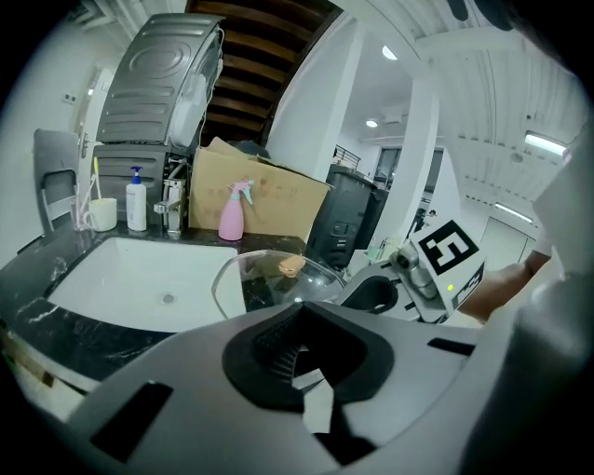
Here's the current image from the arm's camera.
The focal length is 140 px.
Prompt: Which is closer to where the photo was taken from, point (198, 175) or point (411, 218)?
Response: point (198, 175)

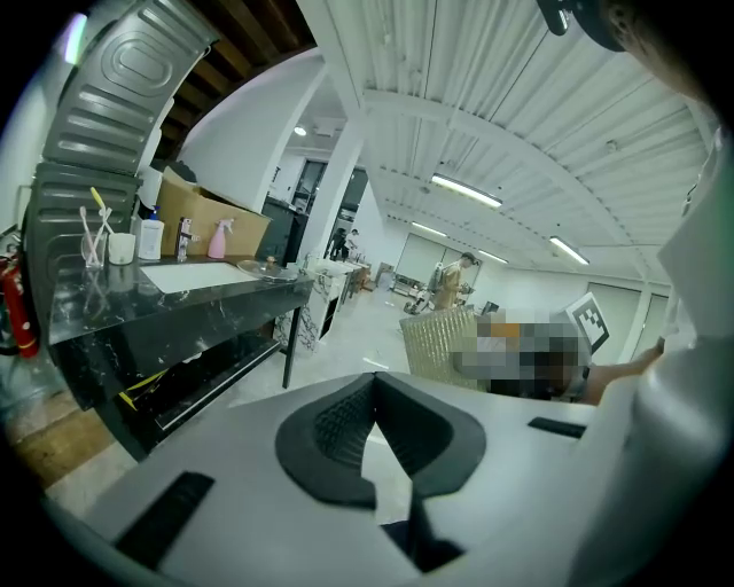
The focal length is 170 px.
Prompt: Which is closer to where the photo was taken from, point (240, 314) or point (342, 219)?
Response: point (240, 314)

